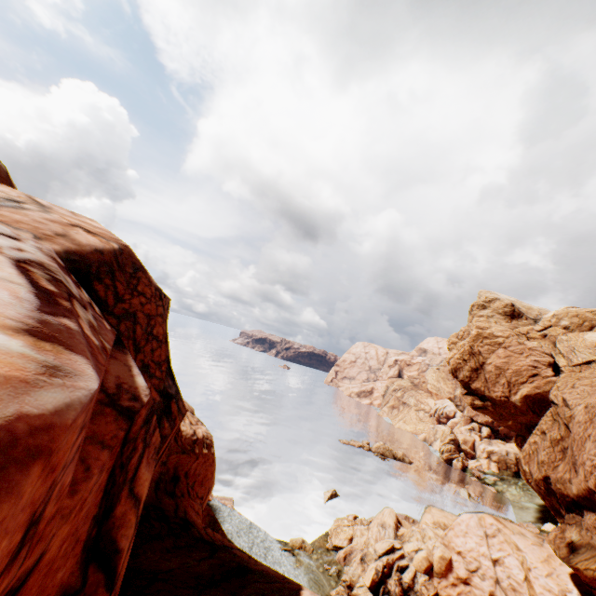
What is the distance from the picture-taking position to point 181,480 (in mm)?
13562

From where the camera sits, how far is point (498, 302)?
64.7m

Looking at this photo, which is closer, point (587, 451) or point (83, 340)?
point (83, 340)

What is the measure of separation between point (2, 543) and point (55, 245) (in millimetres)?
5996

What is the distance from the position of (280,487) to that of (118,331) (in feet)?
151

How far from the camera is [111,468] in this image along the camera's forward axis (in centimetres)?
482

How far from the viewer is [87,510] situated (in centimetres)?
425

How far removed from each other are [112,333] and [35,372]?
3.61 metres

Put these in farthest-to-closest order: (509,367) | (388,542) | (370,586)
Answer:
(509,367) → (388,542) → (370,586)

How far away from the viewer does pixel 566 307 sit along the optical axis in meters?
60.1

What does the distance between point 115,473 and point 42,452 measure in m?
3.72

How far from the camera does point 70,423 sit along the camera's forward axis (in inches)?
92.8

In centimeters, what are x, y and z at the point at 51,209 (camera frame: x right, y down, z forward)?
(-683, -244, 826)

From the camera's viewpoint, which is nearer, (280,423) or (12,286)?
(12,286)

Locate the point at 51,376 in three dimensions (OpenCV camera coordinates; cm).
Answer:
(-204, 65, 247)

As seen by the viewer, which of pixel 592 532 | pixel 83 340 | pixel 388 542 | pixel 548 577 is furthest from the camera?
pixel 388 542

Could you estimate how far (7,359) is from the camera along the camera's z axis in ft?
7.63

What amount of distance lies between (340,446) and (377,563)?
4200cm

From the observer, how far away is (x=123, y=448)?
17.0ft

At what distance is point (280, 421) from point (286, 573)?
4801 cm

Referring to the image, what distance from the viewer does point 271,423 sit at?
71688mm

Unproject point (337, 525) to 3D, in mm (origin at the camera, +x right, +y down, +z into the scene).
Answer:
(4702, 27053, 35406)

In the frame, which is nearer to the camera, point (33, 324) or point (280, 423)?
point (33, 324)
